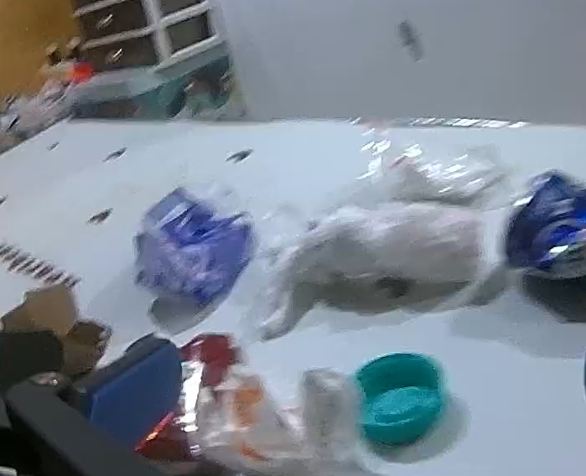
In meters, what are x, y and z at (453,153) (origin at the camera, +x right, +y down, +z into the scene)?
(0.125, -0.066, 0.477)

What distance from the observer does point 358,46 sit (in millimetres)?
1263

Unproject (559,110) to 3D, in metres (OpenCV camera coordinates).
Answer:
(0.475, -0.228, 1.031)

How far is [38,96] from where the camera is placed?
1516mm

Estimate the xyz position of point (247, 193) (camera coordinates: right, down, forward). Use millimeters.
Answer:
(-43, -42, 596)

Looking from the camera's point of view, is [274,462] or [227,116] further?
[227,116]

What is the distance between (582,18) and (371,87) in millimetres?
499

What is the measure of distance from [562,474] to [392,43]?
1092mm

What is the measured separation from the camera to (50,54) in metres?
1.701

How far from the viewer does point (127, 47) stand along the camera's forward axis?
4.703 feet

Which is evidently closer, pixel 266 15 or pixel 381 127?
pixel 381 127

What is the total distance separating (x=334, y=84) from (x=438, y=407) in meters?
1.164

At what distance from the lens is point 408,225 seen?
14.19 inches

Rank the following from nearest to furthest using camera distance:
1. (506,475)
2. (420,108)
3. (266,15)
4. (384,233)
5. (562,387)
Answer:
(506,475) → (562,387) → (384,233) → (420,108) → (266,15)

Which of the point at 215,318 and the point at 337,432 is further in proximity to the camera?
the point at 215,318

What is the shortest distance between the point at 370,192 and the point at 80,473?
0.461 m

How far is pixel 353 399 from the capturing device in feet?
0.833

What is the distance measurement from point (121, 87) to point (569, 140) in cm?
115.0

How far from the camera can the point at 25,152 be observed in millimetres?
1058

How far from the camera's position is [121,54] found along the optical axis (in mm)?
1456

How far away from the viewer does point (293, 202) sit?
1.800ft

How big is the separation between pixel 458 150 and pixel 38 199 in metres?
0.564

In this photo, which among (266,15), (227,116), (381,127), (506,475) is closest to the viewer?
(506,475)
